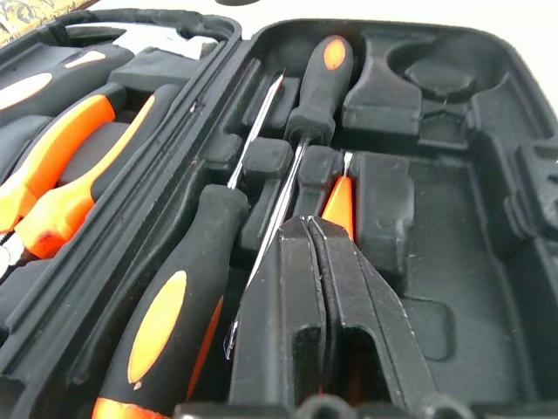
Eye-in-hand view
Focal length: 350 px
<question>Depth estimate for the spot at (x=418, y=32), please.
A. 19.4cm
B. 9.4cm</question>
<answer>A</answer>
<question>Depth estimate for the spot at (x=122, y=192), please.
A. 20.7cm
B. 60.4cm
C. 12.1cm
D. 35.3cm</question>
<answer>C</answer>
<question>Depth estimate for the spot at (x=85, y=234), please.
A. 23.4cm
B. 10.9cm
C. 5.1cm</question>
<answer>B</answer>
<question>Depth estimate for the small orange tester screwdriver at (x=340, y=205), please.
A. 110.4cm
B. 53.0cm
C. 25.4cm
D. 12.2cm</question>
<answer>D</answer>
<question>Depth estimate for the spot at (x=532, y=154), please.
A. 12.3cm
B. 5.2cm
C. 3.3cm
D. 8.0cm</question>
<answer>A</answer>
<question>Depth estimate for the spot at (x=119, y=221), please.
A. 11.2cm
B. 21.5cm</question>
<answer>A</answer>
